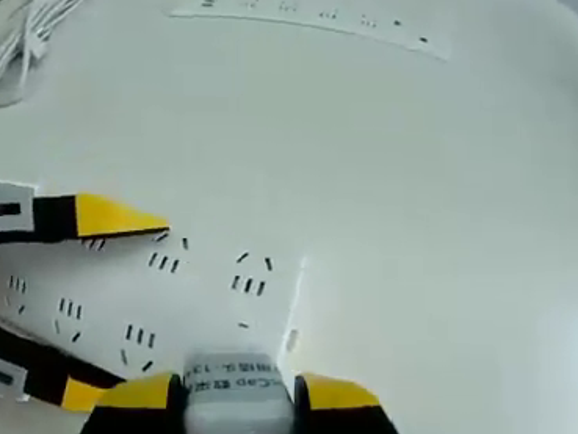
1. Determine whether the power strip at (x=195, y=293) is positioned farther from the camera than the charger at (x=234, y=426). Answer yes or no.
yes
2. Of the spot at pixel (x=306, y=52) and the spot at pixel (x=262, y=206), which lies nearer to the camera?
the spot at pixel (x=262, y=206)
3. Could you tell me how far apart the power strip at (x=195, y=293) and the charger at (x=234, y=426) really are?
8.6 cm
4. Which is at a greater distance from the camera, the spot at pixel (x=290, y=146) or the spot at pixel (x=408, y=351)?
the spot at pixel (x=290, y=146)
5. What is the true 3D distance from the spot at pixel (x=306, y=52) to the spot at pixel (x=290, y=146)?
10.6 cm
